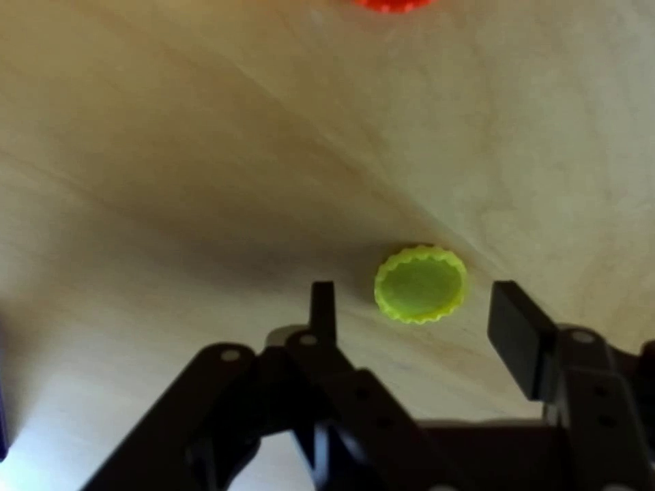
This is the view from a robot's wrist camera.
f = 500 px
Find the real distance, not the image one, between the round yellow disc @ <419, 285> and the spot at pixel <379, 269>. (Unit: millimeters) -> 15 mm
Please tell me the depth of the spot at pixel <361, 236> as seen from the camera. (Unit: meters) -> 0.164 m
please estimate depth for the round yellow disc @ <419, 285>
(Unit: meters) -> 0.170 m
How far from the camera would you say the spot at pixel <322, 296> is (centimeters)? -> 14.8 cm
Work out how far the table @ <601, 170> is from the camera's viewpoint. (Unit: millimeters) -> 149 mm
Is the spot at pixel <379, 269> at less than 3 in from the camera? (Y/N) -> N
